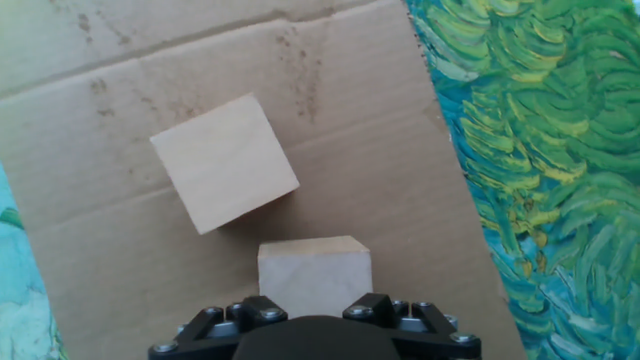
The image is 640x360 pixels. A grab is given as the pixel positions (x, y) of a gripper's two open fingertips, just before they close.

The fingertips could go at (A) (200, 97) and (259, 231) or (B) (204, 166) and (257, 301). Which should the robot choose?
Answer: A

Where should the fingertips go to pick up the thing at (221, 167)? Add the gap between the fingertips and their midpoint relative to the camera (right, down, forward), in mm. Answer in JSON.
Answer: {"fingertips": [[165, 195], [291, 136]], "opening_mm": 83, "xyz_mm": [-56, -6, 272]}

